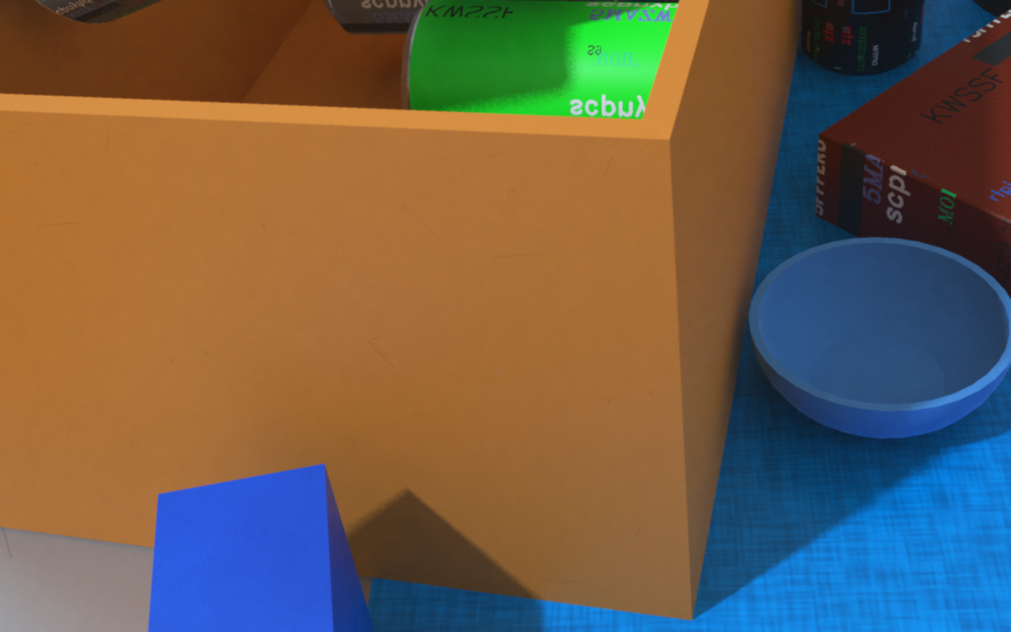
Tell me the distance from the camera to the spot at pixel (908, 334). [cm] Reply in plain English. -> Its depth is about 47.7 cm.
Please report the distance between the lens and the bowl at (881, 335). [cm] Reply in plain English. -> About 48.1 cm from the camera.
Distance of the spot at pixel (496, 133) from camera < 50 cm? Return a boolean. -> True
